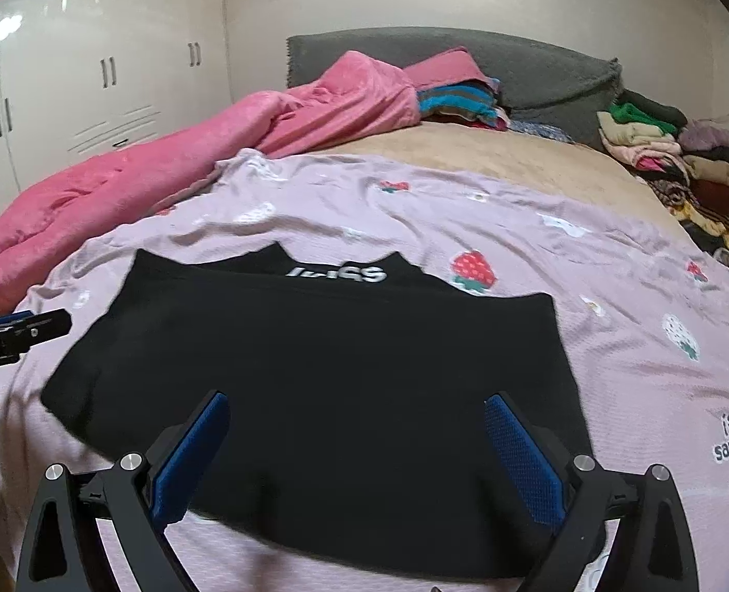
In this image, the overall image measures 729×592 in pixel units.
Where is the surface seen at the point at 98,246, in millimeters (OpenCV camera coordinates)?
(-452, -90, 393)

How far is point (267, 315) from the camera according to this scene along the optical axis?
255 mm

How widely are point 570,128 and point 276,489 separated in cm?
203.7

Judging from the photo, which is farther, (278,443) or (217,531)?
(278,443)

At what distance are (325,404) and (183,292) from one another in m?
0.19

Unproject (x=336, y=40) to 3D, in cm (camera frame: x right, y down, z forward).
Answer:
(-17.3, -171.1, 160.1)

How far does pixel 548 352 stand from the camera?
0.21m

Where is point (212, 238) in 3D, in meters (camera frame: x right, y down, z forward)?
(-0.196, -0.075, 0.371)

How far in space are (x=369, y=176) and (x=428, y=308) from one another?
369 mm

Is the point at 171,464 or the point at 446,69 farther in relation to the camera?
the point at 446,69

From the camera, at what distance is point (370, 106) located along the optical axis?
1.00 metres

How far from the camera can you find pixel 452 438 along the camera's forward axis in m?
0.17

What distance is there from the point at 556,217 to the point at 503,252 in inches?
7.42

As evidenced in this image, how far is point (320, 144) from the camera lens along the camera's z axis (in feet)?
2.89

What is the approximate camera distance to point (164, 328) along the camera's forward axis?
0.24 metres

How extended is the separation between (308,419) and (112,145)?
2.30 metres

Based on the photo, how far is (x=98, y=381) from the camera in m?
0.19

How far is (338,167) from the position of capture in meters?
0.63

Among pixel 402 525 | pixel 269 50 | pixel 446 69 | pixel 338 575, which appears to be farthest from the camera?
pixel 269 50

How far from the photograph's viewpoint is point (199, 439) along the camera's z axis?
0.271ft

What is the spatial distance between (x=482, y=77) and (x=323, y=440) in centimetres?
170.2

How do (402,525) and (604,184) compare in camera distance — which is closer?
(402,525)

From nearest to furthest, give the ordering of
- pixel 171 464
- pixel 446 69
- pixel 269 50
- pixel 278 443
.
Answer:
pixel 171 464 → pixel 278 443 → pixel 446 69 → pixel 269 50
